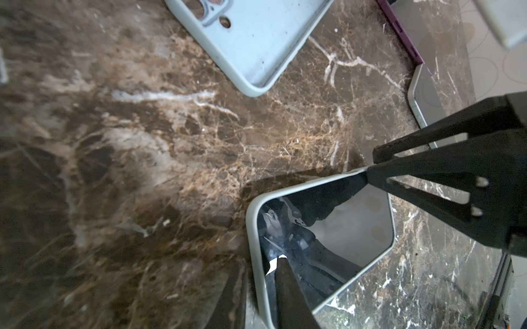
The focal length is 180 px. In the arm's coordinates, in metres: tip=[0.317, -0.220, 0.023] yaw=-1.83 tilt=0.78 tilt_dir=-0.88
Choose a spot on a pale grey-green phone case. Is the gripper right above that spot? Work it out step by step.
Pale grey-green phone case: pixel (252, 227)
Spot straight below the gripper: (255, 268)
Gap right in the picture ≈ -0.002 m
Gap up in the picture ≈ 0.019 m
Picture right, in the arm's axes = (cos(yaw), sin(yaw)) = (cos(-1.83), sin(-1.83)) = (-0.256, -0.967)
Picture up, in the arm's axes = (-sin(yaw), cos(yaw)) = (0.967, -0.256)
Move = gap right × picture right + gap up × picture up = -0.002 × (-0.256, -0.967) + 0.019 × (0.967, -0.256) = (0.019, -0.003) m
Target = tip + move = (0.317, -0.220) + (0.019, -0.003) = (0.336, -0.223) m
Distance to move = √(0.019² + (-0.003)²) = 0.019 m
Lined up (within 0.02 m)? 0.019 < 0.02, so yes
